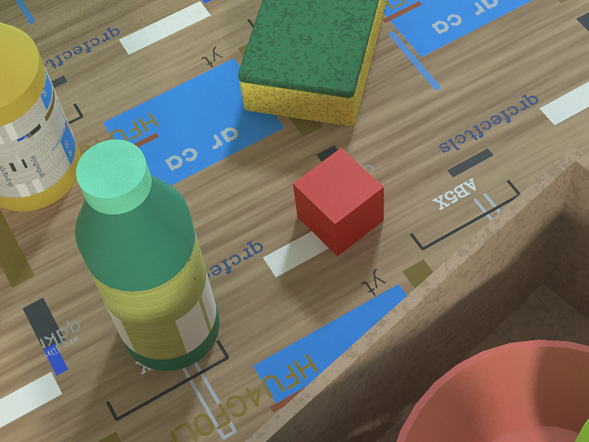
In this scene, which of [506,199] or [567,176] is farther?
[506,199]

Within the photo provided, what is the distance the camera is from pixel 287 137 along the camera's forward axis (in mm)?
655

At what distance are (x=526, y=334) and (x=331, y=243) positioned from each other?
0.12 metres

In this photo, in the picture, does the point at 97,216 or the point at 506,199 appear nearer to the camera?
the point at 97,216

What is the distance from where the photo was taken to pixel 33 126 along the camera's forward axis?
0.59 metres

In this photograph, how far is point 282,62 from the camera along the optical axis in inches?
25.23

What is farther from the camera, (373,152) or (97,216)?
(373,152)

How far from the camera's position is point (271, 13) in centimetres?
66.1

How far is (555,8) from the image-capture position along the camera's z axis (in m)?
0.69

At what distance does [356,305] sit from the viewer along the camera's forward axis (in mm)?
594

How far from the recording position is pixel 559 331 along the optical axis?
57.5 cm

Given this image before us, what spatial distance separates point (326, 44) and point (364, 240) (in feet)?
0.40

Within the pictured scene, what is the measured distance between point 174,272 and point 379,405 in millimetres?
114

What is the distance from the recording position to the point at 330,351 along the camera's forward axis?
0.58 metres

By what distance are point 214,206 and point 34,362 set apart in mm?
134

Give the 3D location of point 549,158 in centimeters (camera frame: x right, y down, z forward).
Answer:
(14.8, -3.6, 63.4)

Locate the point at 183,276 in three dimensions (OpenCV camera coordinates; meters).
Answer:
(-0.052, 0.026, 0.513)
